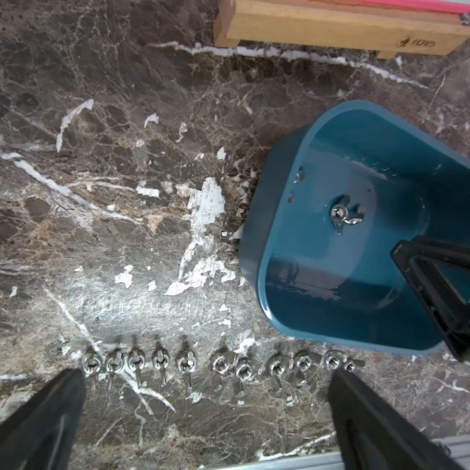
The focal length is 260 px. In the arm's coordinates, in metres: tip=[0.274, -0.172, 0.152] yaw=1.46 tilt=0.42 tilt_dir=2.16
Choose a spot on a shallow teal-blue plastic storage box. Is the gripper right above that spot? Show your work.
Shallow teal-blue plastic storage box: at (325, 278)
Where the gripper would land: (152, 264)
Error right in the image: about 0.179 m
Error up in the image: about -0.030 m
Image right, in the arm's axes = (cos(yaw), sin(yaw)) = (cos(1.46), sin(1.46)) = (0.111, 0.994)
Image up, in the arm's axes = (-sin(yaw), cos(yaw)) = (-0.994, 0.111)
Move = error right * image right + error up * image up = 0.179 * (0.111, 0.994) + (-0.030) * (-0.994, 0.111) = (0.050, 0.175) m
Goal = tip + move = (0.274, -0.172) + (0.050, 0.175) = (0.324, 0.003) m
Length of the move = sqrt(0.050^2 + 0.175^2) = 0.182 m
Lined up (within 0.02 m)? 0.182 >= 0.02, so no
